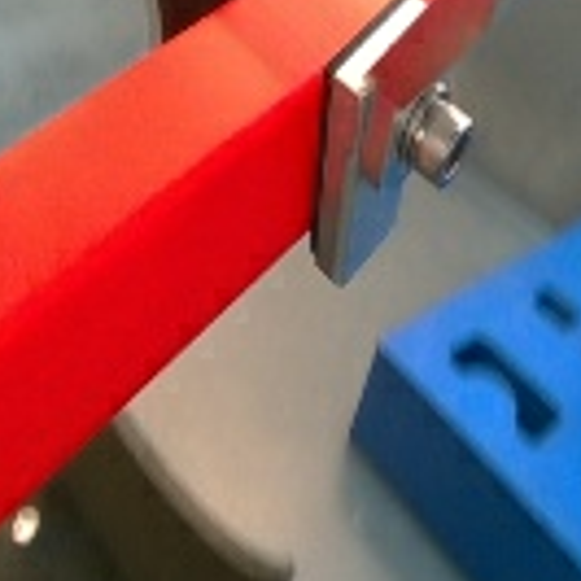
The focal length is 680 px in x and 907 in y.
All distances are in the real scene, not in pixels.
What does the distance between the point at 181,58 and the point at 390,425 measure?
0.793 ft

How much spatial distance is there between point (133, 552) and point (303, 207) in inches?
6.52

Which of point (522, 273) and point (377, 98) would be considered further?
point (522, 273)

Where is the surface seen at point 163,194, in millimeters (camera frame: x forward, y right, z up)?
(100, -19, 11)

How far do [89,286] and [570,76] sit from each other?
1.715 ft

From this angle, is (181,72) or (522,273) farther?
(522,273)

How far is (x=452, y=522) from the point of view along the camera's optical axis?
317 mm

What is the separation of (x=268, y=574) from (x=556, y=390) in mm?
192

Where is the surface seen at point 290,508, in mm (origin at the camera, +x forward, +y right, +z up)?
(318, 0, -76)

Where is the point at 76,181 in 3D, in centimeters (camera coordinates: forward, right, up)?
(10.0, -3.2, 1.2)

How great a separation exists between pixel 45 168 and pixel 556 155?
518 mm

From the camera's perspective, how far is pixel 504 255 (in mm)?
517

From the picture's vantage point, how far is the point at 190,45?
4.59 inches

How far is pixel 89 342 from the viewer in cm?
9.9

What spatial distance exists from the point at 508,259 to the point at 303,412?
23.0 cm

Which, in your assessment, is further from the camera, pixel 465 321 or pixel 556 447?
pixel 465 321

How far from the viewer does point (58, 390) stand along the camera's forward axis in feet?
0.322

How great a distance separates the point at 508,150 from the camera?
0.570 meters

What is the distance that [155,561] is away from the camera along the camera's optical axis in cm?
24.5

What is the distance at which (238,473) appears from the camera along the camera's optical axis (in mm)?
322

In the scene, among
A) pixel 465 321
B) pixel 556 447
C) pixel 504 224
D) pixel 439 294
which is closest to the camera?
pixel 556 447

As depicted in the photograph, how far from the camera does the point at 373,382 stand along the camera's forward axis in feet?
1.105

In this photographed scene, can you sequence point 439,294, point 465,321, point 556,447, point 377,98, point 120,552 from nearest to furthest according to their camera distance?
point 377,98 → point 120,552 → point 556,447 → point 465,321 → point 439,294
